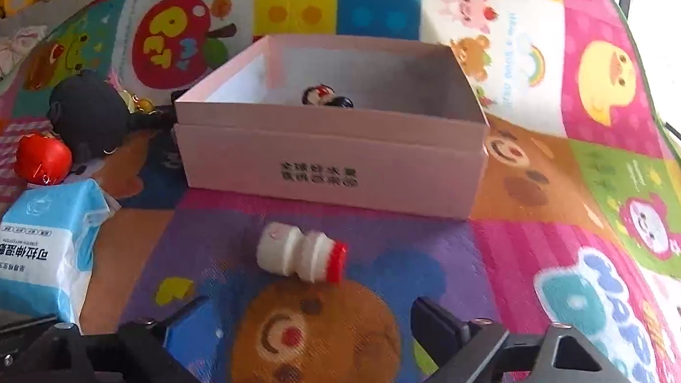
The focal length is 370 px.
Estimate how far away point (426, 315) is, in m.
0.114
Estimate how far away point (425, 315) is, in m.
0.115
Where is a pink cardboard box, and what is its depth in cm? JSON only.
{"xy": [408, 150], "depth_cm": 20.0}
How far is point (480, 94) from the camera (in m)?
0.388
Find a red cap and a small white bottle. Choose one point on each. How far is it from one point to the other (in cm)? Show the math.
Red cap: at (334, 272), depth: about 17.7 cm
Small white bottle: at (285, 252), depth: about 17.8 cm
Difference across the image: about 2.6 cm
Depth difference = 17.8 - 17.7 = 0.1 cm
Straight-line distance = sqrt(difference across the image^2 + depth difference^2) = sqrt(2.6^2 + 0.1^2) = 2.6 cm
